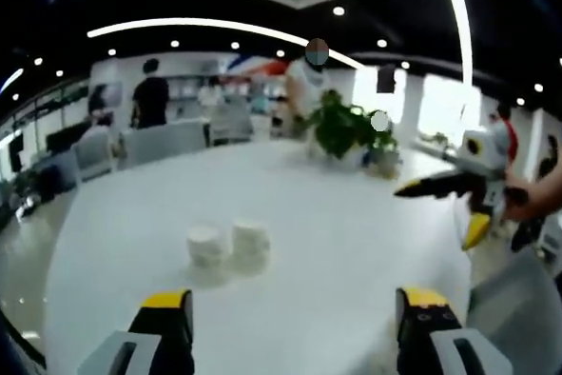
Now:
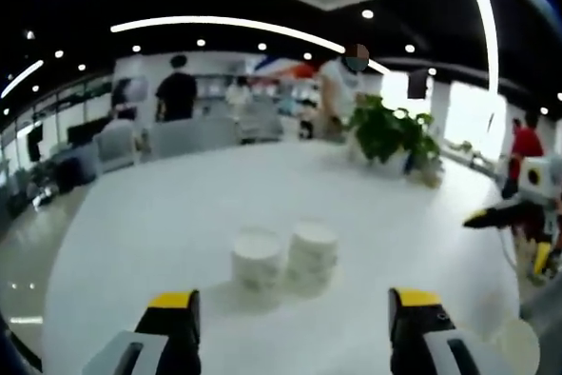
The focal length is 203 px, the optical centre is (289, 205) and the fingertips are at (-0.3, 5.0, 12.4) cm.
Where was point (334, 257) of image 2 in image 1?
[266, 242]
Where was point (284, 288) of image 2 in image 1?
[232, 271]
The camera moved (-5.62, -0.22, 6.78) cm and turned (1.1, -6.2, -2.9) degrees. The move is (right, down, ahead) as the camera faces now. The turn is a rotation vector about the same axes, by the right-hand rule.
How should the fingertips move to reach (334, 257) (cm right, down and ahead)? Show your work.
Same point in image 1: (266, 242)
Lens distortion: small
Without the rotation = (266, 242) rotated by (-1.1, 6.2, 2.9) degrees = (286, 245)
Disparity in x = 286 − 334 = -48 px
Pixels from centre = 286 − 289 = -3 px
Depth = (focal length × move right − pixels from centre × move ahead) / disparity = (203 × (-5.62) − (-3) × 6.78) / (-48) = (-1140.86 − (-20.34)) / (-48) = -1120.52 / (-48) = 23.3 cm
Right of the camera ≈ 5.4 cm
Down from the camera ≈ 6.2 cm
From the fingertips = (right, down, depth) − fingertips = (5.4, 6.2, 23.3) − (-0.3, 5.0, 12.4) = (5.7, 1.2, 10.9) cm
If I closed now, would that point be between the fingertips? no
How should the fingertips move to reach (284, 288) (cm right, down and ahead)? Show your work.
Same point in image 1: (232, 271)
Lens distortion: too large to triangulate
Estimated depth ≈ 25.9 cm
Right of the camera ≈ -0.6 cm
Down from the camera ≈ 11.3 cm
From the fingertips = (right, down, depth) − fingertips = (-0.6, 11.3, 25.9) − (-0.3, 5.0, 12.4) = (-0.3, 6.3, 13.5) cm
If I closed now, would that point be between the fingertips? no
